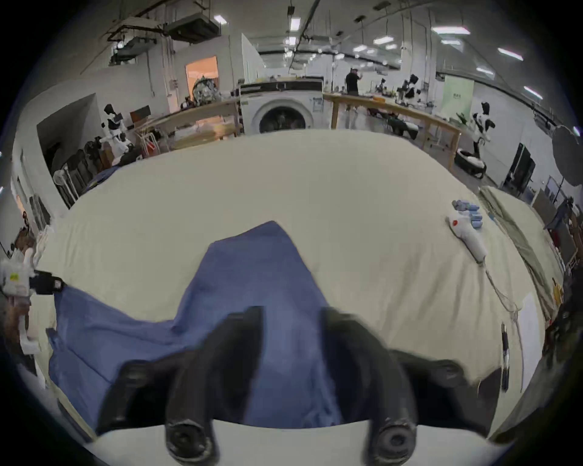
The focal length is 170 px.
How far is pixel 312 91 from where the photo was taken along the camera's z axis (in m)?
0.934

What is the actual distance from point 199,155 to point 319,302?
0.675 metres

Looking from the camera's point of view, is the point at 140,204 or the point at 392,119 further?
the point at 392,119

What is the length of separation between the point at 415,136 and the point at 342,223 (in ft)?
14.166

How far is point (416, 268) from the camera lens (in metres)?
0.222

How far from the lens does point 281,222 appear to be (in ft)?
0.986

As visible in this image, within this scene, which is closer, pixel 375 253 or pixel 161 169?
pixel 375 253

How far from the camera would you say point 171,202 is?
0.363 metres

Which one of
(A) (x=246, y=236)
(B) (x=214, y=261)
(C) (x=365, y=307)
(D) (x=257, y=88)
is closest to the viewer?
(C) (x=365, y=307)

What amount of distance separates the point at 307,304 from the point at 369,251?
12.9 cm

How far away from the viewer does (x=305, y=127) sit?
116.0cm

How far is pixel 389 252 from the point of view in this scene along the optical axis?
246mm

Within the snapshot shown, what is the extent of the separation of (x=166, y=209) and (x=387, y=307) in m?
0.479

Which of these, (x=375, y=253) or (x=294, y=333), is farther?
(x=375, y=253)

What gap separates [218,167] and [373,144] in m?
0.599

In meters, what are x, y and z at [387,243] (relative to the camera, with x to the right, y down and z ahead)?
(0.160, 0.017, 0.259)

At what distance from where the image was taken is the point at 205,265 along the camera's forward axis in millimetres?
227

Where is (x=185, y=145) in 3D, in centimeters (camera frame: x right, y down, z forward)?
(-91.8, -76.2, 119.9)

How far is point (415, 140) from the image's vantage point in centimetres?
289.6

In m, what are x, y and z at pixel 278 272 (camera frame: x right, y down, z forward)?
(-0.017, 0.052, 0.222)

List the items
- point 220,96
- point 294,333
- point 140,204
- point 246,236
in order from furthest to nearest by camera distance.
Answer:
point 220,96 → point 140,204 → point 246,236 → point 294,333

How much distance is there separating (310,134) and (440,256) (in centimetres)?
67.6

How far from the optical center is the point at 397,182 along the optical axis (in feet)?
1.293
